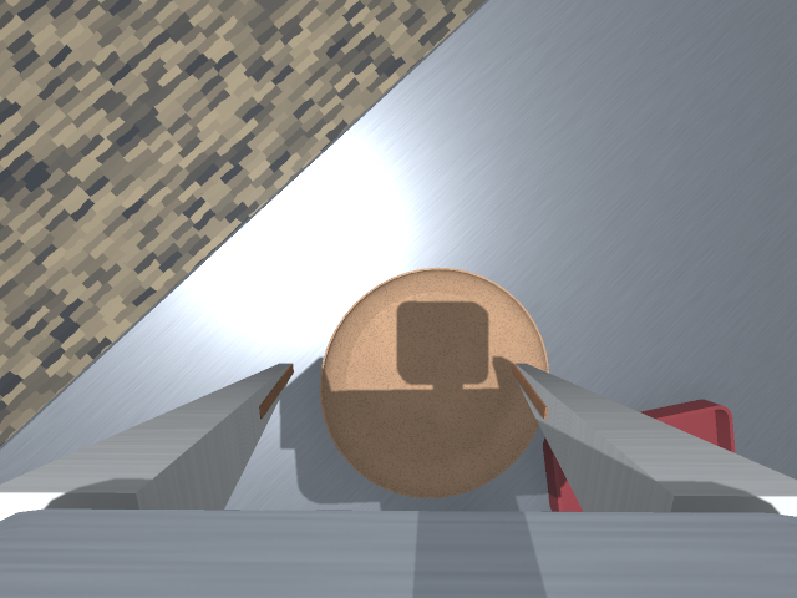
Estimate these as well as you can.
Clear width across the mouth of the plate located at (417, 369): 12.9 centimetres
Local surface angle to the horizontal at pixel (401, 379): 0°
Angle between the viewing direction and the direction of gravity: 7°
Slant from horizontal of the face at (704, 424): 0°
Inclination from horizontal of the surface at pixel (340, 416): 34°
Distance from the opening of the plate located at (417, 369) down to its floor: 1.2 centimetres
